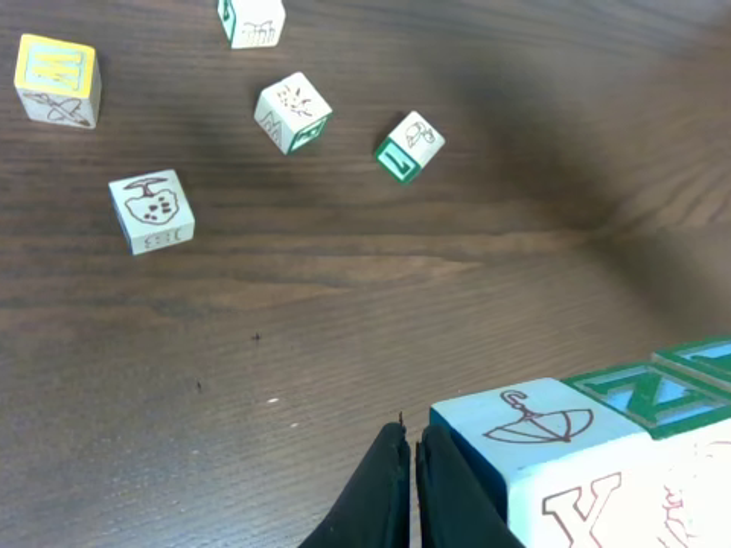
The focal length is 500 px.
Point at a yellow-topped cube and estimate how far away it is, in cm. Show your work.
Location: (58, 75)
Endpoints: (53, 121), (64, 42)
Size in the image = √((64 − 53)² + (121 − 42)²) = 80 px
Physical size ≈ 3.9 cm
Distance from the camera = focal length × physical size ÷ size in the image = 500 × 3.9 ÷ 80 = 24.4 cm
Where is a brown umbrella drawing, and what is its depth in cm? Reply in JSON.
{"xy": [553, 426], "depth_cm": 8.8}
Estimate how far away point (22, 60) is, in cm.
22.8
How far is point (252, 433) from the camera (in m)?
0.257
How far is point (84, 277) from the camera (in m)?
0.242
